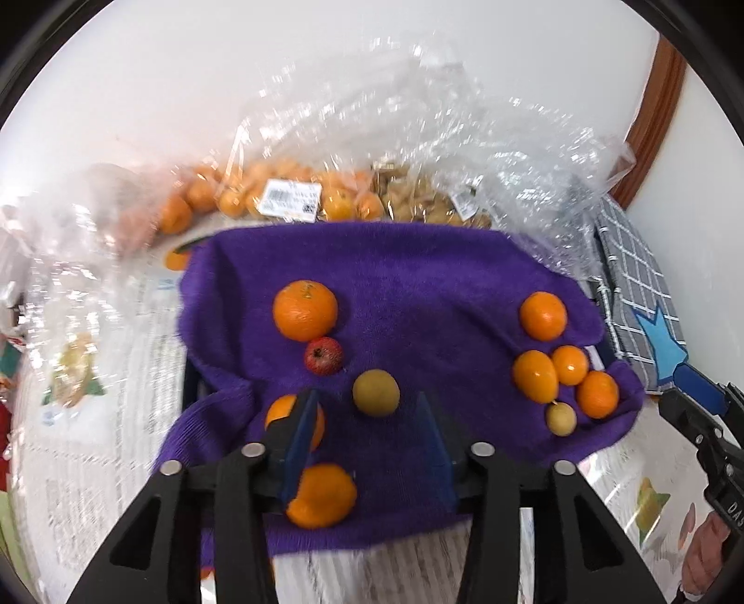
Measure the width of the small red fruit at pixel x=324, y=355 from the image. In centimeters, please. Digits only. 2.3
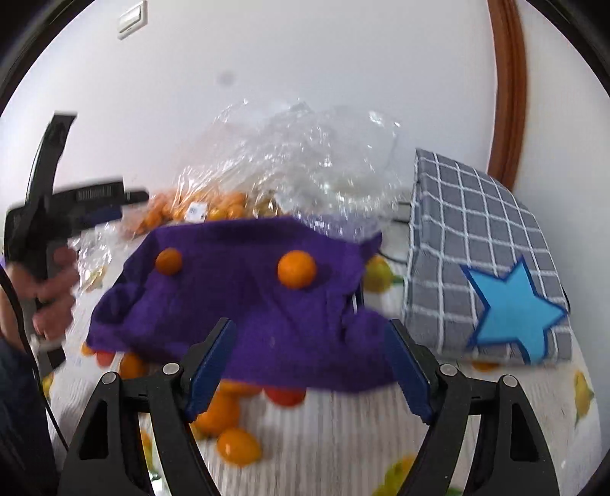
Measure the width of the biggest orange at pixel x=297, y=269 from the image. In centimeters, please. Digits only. 4.3
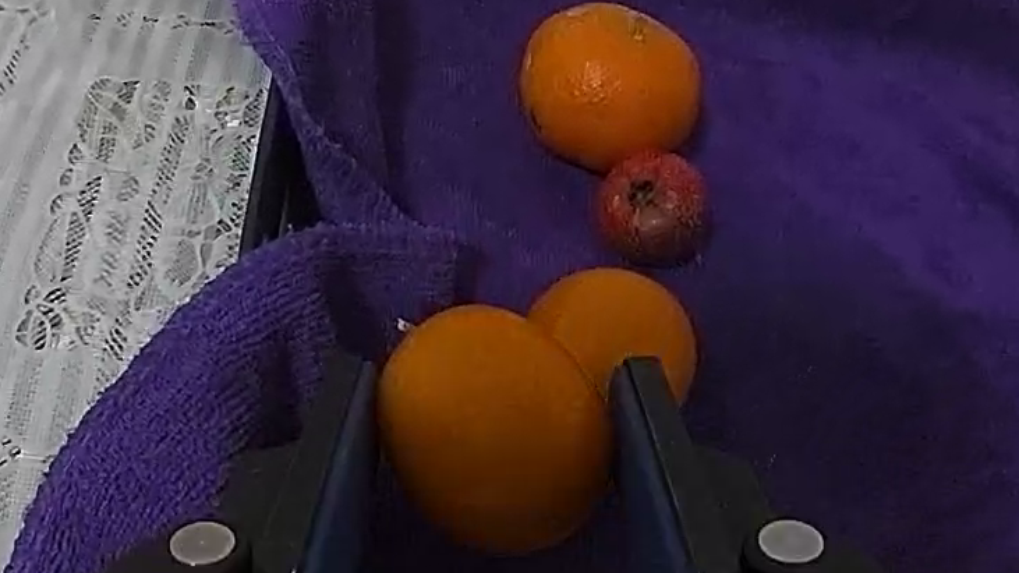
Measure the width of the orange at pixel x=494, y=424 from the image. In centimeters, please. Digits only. 2.9
